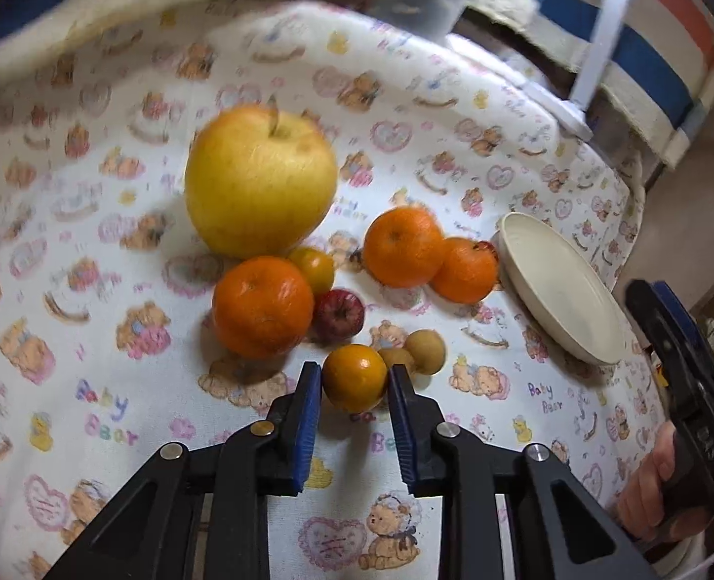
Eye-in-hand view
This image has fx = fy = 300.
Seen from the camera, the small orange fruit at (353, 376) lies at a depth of 4.3 inches.
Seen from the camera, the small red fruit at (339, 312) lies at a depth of 5.7 inches.
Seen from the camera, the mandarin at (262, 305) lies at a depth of 4.5 inches.
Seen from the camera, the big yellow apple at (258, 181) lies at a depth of 4.9 inches.
